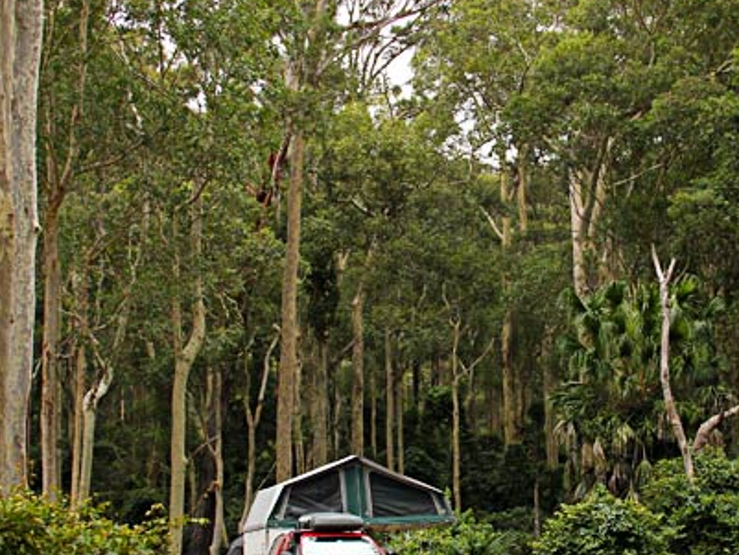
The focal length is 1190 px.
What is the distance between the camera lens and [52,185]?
2075 cm

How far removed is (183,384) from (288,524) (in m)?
6.37

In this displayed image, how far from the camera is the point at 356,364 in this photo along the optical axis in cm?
3578

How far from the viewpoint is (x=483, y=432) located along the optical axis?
4942cm

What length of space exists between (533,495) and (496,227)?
31.9 feet

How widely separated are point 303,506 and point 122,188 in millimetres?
8627

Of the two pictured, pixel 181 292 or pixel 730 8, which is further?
pixel 730 8

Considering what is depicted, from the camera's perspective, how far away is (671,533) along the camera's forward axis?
2067 centimetres

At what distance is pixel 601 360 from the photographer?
95.0ft

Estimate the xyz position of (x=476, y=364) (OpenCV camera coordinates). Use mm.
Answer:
(4075, 3301, 45001)

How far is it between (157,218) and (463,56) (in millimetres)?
13267

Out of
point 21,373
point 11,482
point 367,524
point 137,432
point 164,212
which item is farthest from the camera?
point 137,432

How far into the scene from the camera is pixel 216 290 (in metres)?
28.2

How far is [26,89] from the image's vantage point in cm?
1259

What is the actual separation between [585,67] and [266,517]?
53.6 ft

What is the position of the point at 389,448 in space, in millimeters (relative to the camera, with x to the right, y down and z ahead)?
(675, 5679, 39203)

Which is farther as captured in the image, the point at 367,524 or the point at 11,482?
the point at 367,524

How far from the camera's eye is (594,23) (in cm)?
3320

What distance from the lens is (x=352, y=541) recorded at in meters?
17.1

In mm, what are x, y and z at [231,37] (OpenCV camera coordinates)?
(-2360, -4118, 20910)

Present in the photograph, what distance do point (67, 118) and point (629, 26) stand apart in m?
17.6

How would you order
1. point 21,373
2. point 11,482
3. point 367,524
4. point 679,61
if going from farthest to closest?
point 679,61
point 367,524
point 21,373
point 11,482

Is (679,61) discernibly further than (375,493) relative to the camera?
Yes
